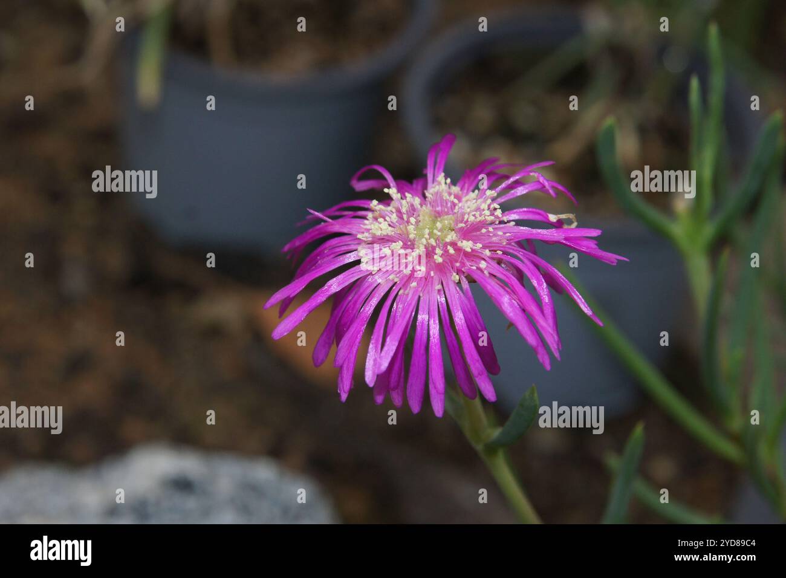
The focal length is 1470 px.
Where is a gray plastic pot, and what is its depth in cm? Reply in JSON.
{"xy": [615, 287], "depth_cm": 37.1}
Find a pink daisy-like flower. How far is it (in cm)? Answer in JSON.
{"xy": [435, 276], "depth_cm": 20.3}
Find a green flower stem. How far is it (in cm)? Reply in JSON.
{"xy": [495, 457], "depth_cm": 20.9}
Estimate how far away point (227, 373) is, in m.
0.403
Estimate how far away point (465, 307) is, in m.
0.198
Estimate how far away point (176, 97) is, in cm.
40.1
